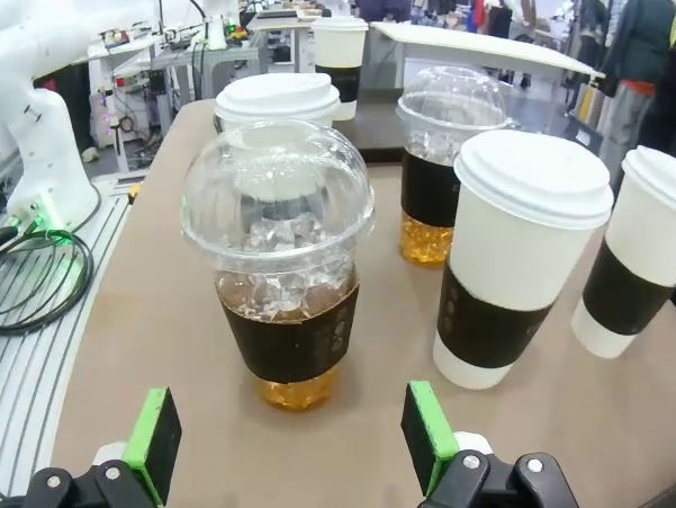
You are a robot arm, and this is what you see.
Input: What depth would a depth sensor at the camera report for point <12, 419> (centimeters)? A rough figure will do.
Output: 35 cm.
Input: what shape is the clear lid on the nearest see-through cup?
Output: it's a rounded dome.
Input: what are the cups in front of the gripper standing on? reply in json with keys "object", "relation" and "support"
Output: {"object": "cups", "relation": "on", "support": "brown table"}
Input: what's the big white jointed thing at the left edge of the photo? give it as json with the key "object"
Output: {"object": "robot arm"}
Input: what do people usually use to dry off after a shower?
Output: a towel
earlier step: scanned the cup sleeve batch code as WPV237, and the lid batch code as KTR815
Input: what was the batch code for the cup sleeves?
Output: it was WPV237
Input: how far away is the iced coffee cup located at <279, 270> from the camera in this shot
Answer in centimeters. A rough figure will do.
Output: 16 cm.
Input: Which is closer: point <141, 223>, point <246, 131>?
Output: Point <246, 131>.
